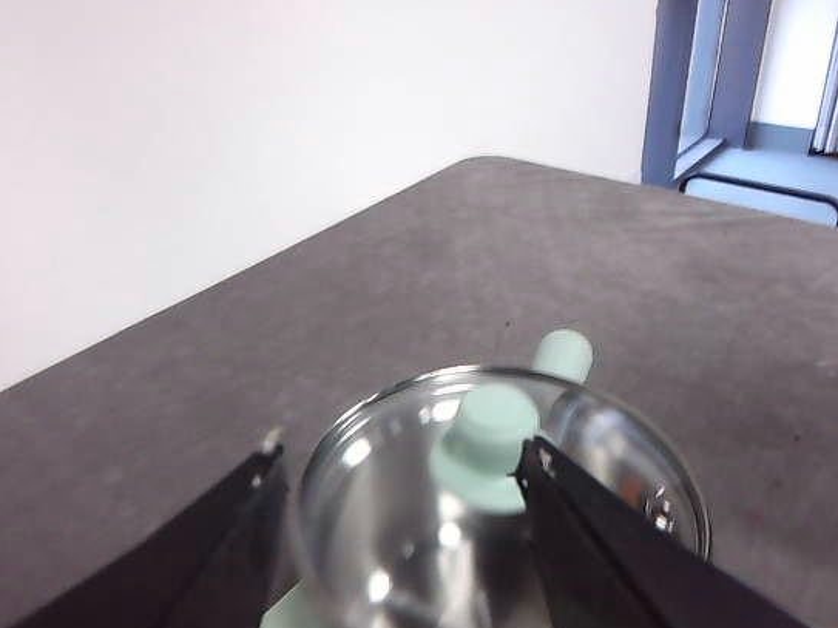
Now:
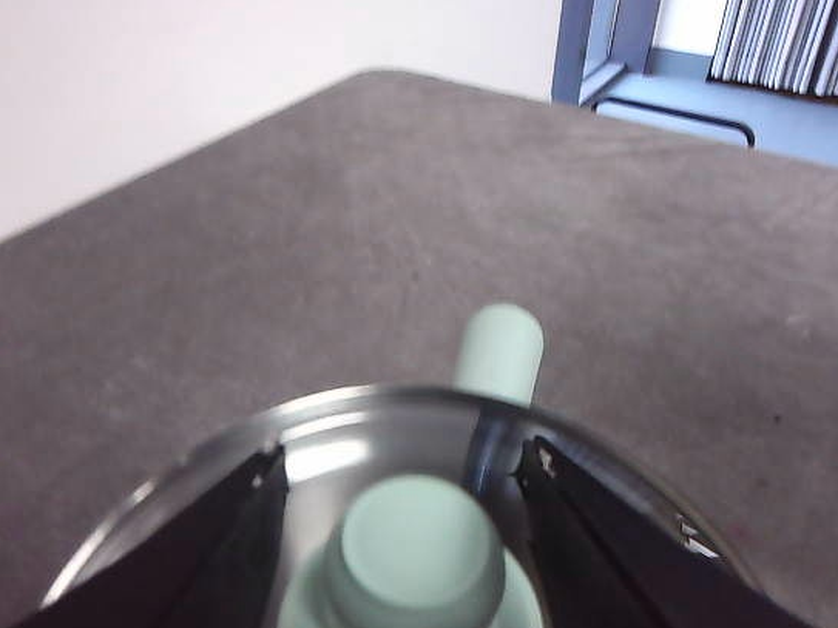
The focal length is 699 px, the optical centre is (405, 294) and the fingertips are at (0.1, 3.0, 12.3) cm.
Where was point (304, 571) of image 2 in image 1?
[443, 436]
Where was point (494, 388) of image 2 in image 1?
[554, 372]
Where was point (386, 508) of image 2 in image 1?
[488, 394]
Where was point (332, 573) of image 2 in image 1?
[459, 424]
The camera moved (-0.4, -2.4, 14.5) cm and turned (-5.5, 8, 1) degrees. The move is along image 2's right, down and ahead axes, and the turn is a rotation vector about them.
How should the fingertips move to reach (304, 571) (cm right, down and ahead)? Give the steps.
Same point in image 1: (443, 436)
Lens distortion: small
Corrected for the turn = (443, 436) rotated by (5.5, -8, -1) degrees = (347, 368)
Shift in y = 368 - 571 = -203 px
Pixels from centre = 368 - 294 = 74 px
Depth = (focal length × move down - pixels from centre × move ahead) / shift = (699 × (-2.4) - 74 × 14.5) / (-203) = (-1677.6 - 1073) / (-203) = -2750.6 / (-203) = 13.5 cm
Right of the camera = (x - centre x) × depth / focal length = (304 - 405) × 13.5 / 699 = -2.0 cm
Down from the camera = (y - centre y) × depth / focal length = (571 - 294) × 13.5 / 699 = 5.3 cm
Offset = (right, down, depth) - fingertips = (-2.0, 5.3, 13.5) - (0.1, 3.0, 12.3) = (-2.1, 2.3, 1.2) cm
Would the fingertips close on that exact spot? no
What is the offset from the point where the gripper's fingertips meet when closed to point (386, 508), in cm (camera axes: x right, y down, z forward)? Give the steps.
Same point in image 1: (488, 394)
Lens distortion: small
Corrected for the turn = (488, 394) rotated by (5.5, -8, -1) degrees = (391, 325)
Shift in y = 325 - 508 = -183 px
Pixels from centre = 325 - 294 = 31 px
Depth = (focal length × move down - pixels from centre × move ahead) / shift = (699 × (-2.4) - 31 × 14.5) / (-183) = (-1677.6 - 449.5) / (-183) = -2127.1 / (-183) = 11.6 cm
Right of the camera = (x - centre x) × depth / focal length = (386 - 405) × 11.6 / 699 = -0.3 cm
Down from the camera = (y - centre y) × depth / focal length = (508 - 294) × 11.6 / 699 = 3.6 cm
Offset = (right, down, depth) - fingertips = (-0.3, 3.6, 11.6) - (0.1, 3.0, 12.3) = (-0.4, 0.6, -0.7) cm
Would the fingertips close on that exact spot? yes
